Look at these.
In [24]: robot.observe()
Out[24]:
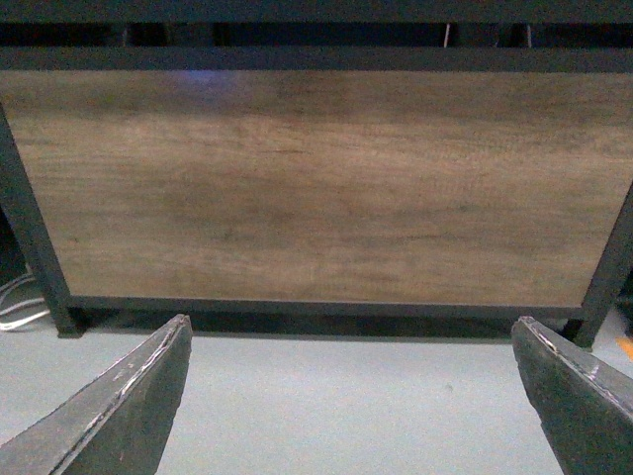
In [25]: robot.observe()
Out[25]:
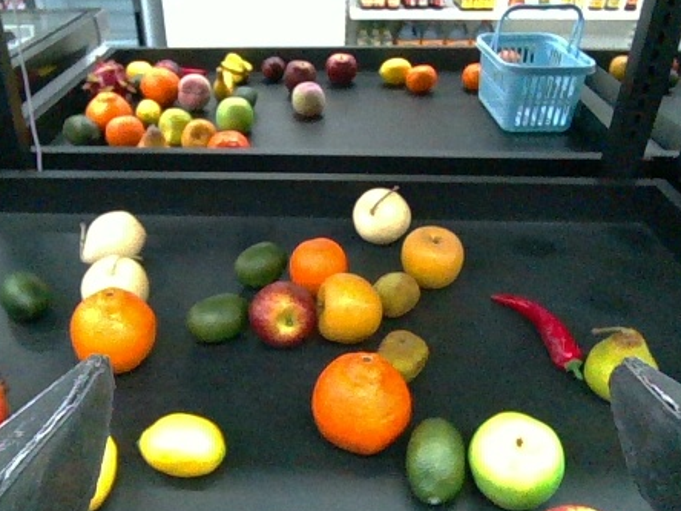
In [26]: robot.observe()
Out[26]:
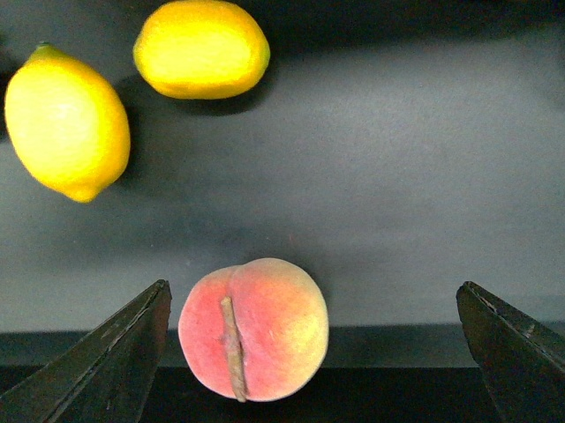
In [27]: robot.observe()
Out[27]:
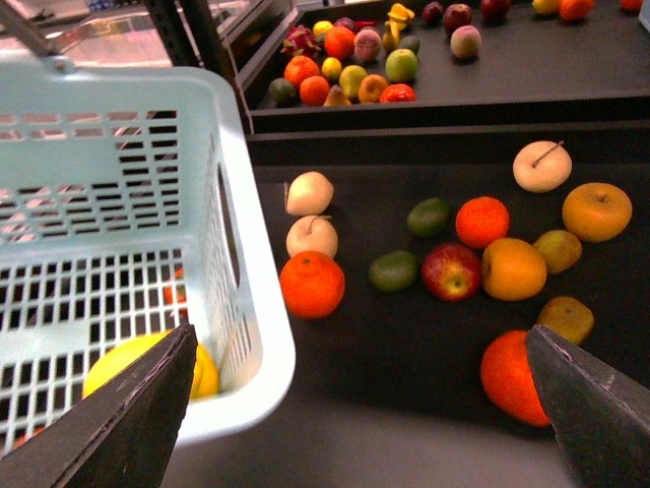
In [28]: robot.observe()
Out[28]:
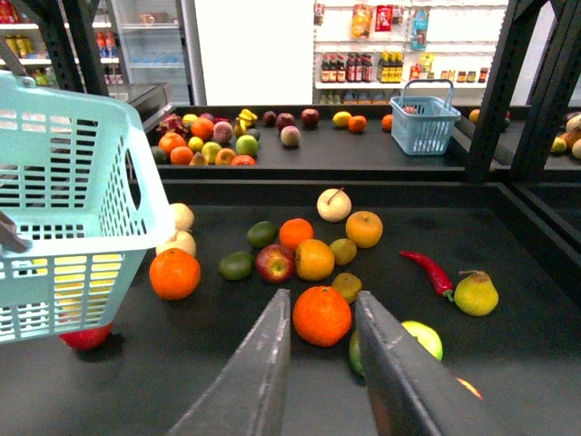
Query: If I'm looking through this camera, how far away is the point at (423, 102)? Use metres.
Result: around 1.545 m
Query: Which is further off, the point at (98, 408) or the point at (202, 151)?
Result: the point at (202, 151)
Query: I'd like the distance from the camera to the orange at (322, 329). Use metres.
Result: around 0.573 m
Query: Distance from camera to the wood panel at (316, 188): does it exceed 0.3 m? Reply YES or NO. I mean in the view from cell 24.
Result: YES
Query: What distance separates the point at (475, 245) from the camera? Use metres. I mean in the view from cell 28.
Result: around 0.848 m
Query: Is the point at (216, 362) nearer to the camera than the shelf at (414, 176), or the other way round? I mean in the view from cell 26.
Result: the point at (216, 362)
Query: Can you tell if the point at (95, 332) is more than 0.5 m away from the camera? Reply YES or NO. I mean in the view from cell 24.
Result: YES
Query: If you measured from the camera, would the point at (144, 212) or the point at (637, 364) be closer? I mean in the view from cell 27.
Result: the point at (144, 212)
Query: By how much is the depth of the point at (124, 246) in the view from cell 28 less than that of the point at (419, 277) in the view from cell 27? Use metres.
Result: 0.297 m
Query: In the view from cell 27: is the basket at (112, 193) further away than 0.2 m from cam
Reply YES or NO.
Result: YES
